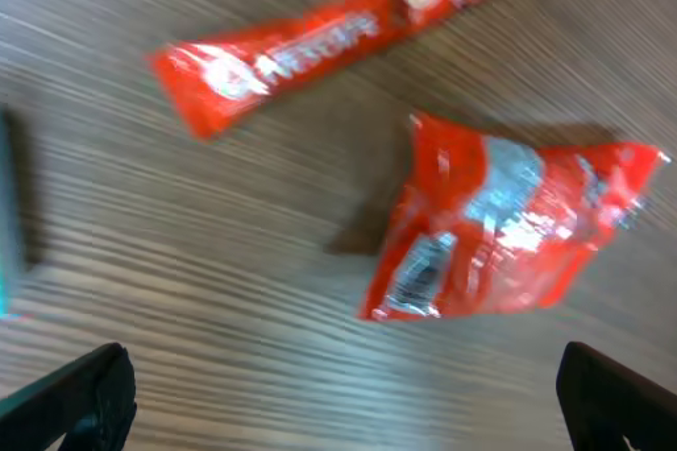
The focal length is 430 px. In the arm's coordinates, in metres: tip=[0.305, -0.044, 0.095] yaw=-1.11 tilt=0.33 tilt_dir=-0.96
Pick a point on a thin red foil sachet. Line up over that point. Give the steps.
Thin red foil sachet: pixel (510, 212)
Going straight down, the gripper lands at: (266, 197)
Offset right in the picture: about 0.104 m
Offset up in the picture: about -0.006 m
Picture right, in the arm's axes = (cos(yaw), sin(yaw)) = (cos(-1.11), sin(-1.11)) = (0.445, -0.896)
Picture up, in the arm's axes = (-sin(yaw), cos(yaw)) = (0.896, 0.445)
Move = offset right * picture right + offset up * picture up = 0.104 * (0.445, -0.896) + (-0.006) * (0.896, 0.445) = (0.041, -0.096) m
New position = tip + move = (0.305, -0.044) + (0.041, -0.096) = (0.346, -0.140) m
Distance to move = sqrt(0.041^2 + (-0.096)^2) = 0.104 m
Lined up before moving (within 0.02 m)? 0.104 >= 0.02, so no
